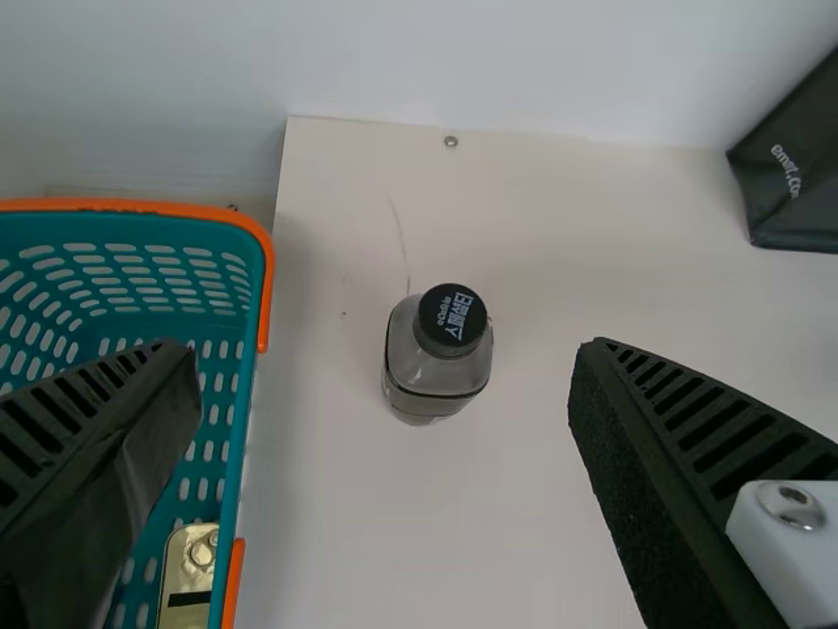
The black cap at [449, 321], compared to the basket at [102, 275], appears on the right side in the image.
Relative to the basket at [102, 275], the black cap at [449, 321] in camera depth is closer.
